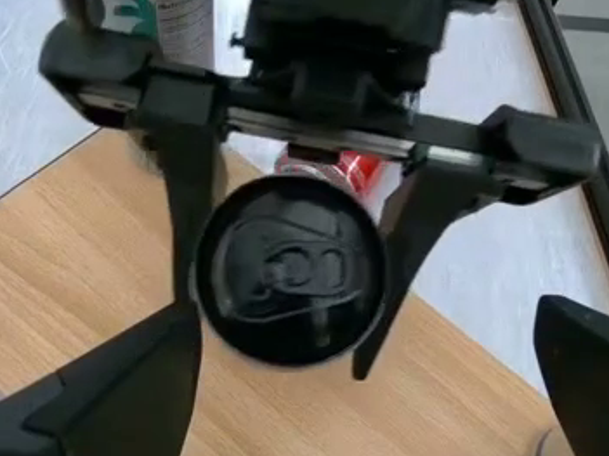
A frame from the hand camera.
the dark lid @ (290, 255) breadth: 2.2 inches
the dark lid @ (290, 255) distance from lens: 6.4 inches
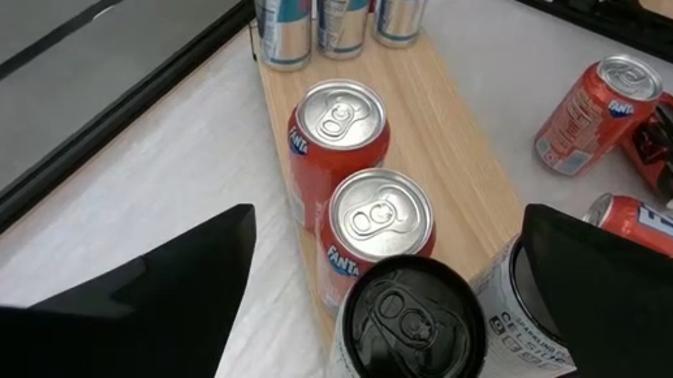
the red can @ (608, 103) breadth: 2.3 inches
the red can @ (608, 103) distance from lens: 14.1 inches
